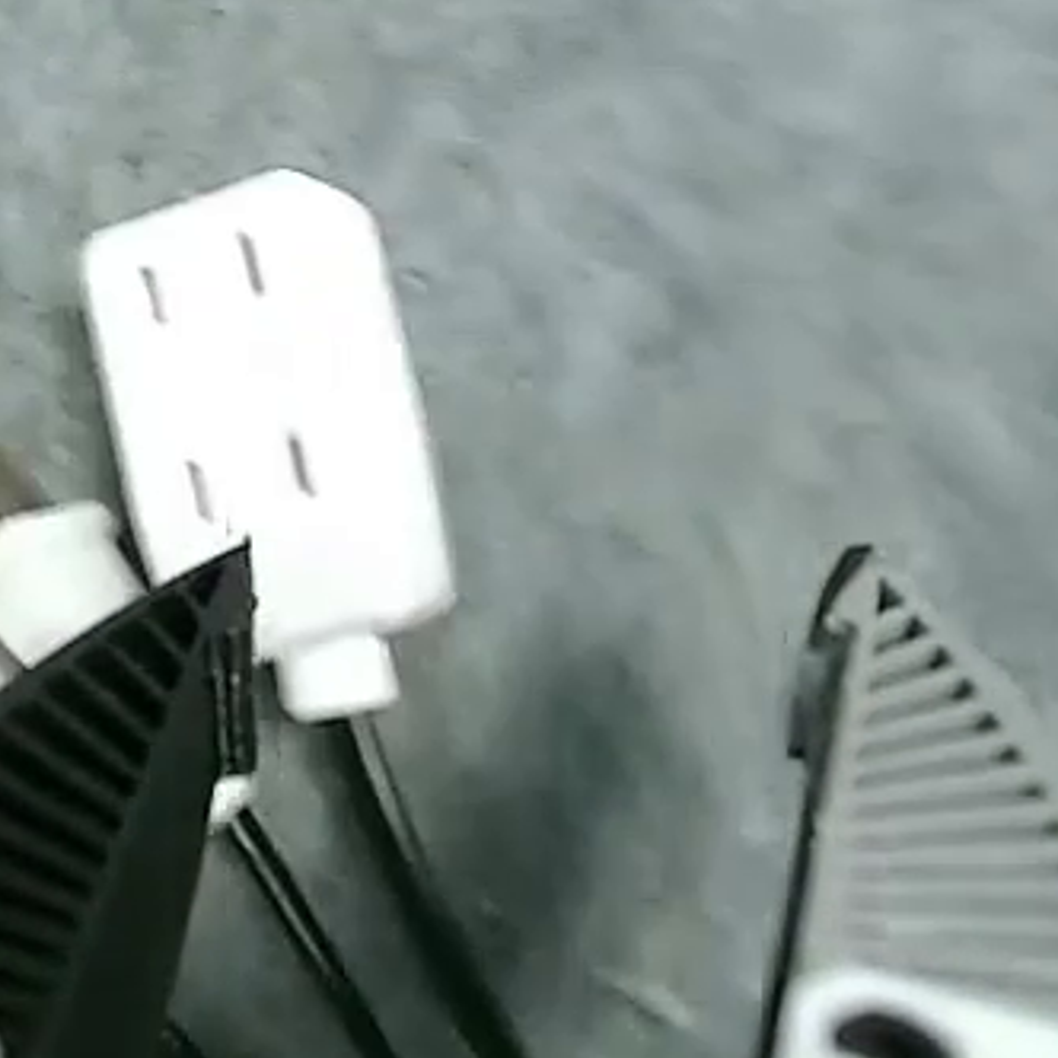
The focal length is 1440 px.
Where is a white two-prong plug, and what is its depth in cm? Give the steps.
Location: (269, 419)
Edges: (219, 193), (331, 717)
Apparent size = √((331 − 219)² + (717 − 193)²) = 536 px
Actual size ≈ 5.7 cm
Distance from the camera = focal length × actual size / apparent size = 1440 × 5.7 / 536 = 15.3 cm
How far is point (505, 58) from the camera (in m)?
0.162
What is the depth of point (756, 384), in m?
0.151
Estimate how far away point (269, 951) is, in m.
0.164
